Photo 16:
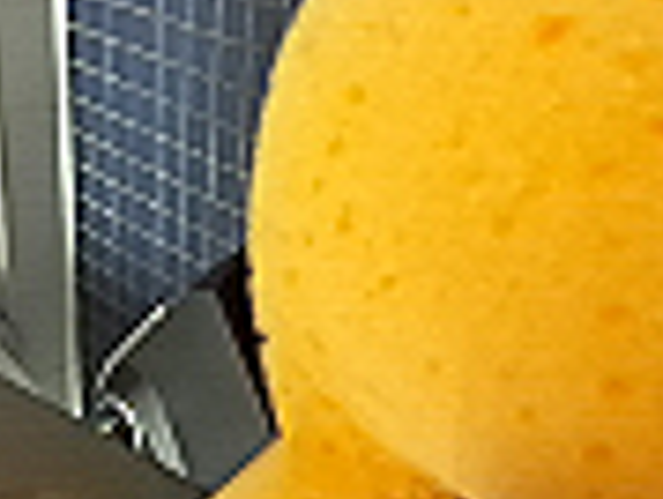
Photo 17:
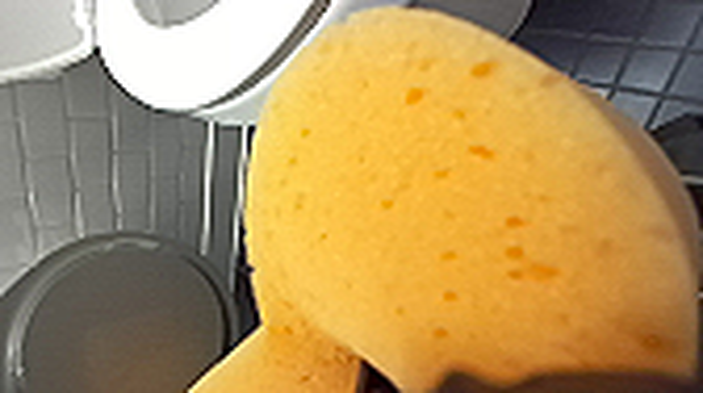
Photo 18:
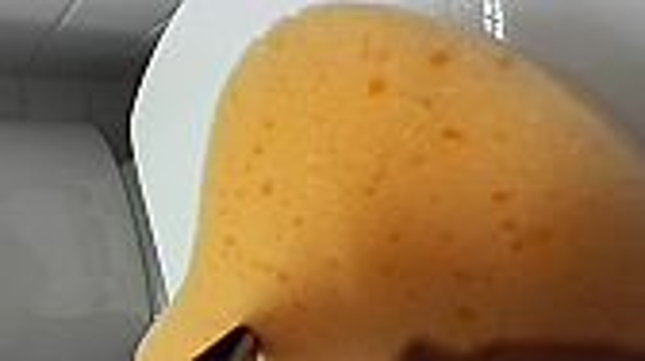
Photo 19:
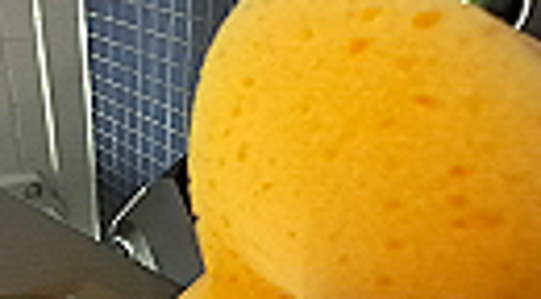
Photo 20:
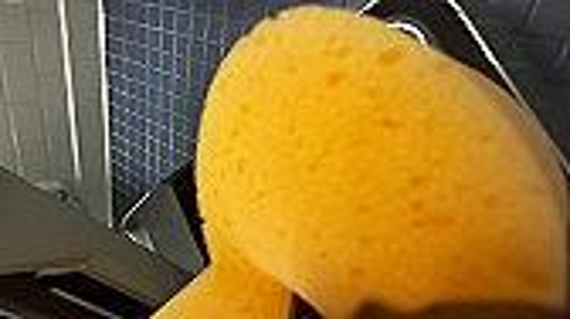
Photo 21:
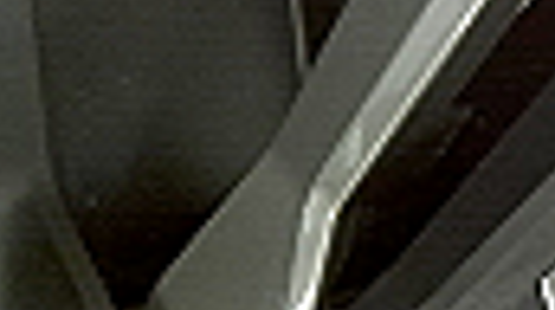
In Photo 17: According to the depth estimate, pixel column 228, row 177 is 104.2 centimeters from the camera.
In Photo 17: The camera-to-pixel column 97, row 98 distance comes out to 75.3 centimeters.
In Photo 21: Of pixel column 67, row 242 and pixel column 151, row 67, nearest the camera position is pixel column 67, row 242.
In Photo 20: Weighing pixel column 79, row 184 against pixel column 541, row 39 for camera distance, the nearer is pixel column 541, row 39.
